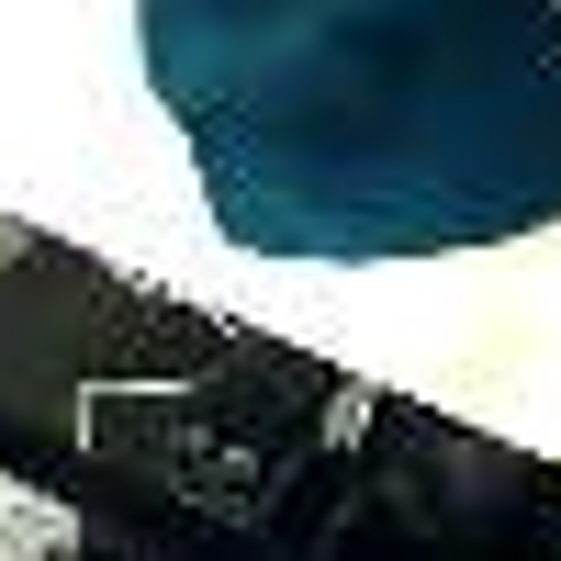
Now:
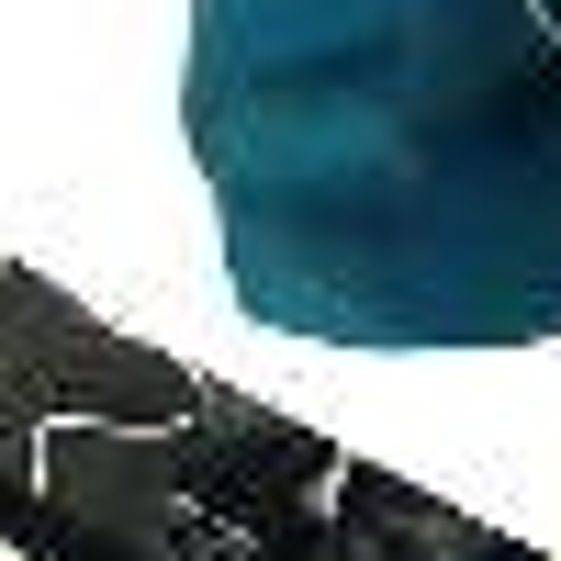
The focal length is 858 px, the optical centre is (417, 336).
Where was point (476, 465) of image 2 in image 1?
[463, 372]
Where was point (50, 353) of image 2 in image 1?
[86, 327]
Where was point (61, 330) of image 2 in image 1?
[90, 301]
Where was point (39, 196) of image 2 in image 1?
[17, 142]
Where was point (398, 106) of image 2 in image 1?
[319, 10]
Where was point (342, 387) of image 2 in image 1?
[335, 307]
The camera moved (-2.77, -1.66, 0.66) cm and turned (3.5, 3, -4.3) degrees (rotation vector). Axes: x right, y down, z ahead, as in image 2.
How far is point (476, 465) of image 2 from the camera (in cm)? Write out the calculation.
Match in image 1: (463, 372)
Lens distortion: small
With the camera's turn undone = (463, 372) rotated by (-3.5, -3, 4.3) degrees = (413, 426)
Shift in x = 413 − 476 = -63 px
Pixels from centre = 413 − 417 = -4 px
Depth = (focal length × move right − pixels from centre × move ahead) ÷ shift = (858 × (-2.77) − (-4) × 0.66) ÷ (-63) = (-2376.66 − (-2.64)) ÷ (-63) = -2374.02 ÷ (-63) = 37.7 cm
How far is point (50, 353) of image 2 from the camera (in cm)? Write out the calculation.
Match in image 1: (86, 327)
Lens distortion: too large to triangulate
Estimated depth ≈ 133.5 cm
